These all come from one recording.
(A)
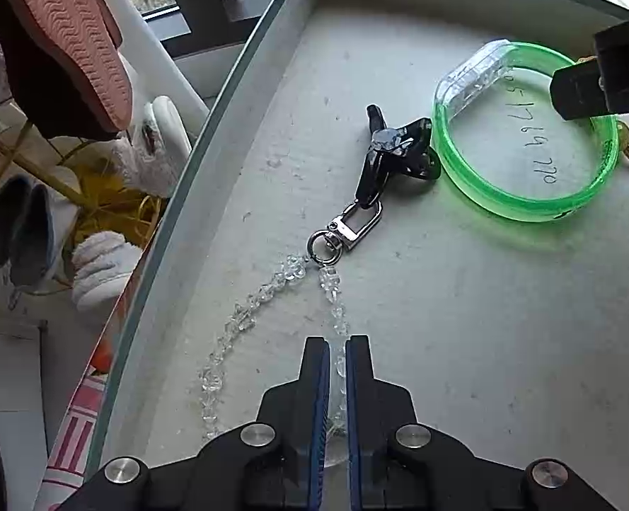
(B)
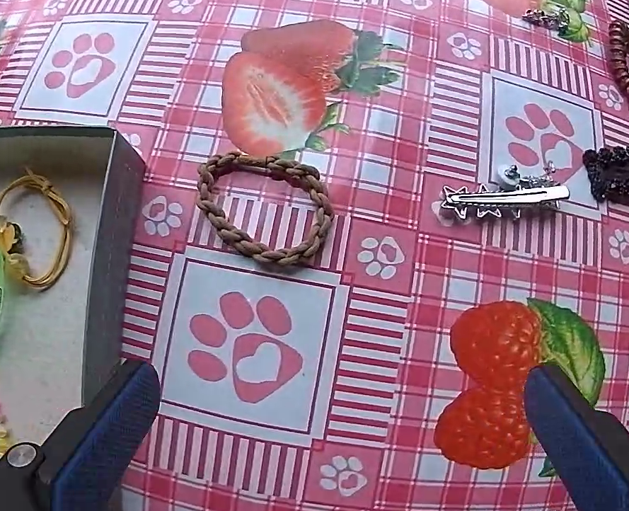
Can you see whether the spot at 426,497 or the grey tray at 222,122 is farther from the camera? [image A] The grey tray at 222,122.
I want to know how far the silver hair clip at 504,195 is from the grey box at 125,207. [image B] 16.6 cm.
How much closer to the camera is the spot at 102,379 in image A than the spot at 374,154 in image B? 4.8 cm.
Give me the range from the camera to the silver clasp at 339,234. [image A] 15.6 cm.
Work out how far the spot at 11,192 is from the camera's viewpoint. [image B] 18.2 cm.
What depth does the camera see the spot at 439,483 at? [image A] 6.3 cm.
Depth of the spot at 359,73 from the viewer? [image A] 17.9 cm.
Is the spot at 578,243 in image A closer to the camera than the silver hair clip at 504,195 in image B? Yes.
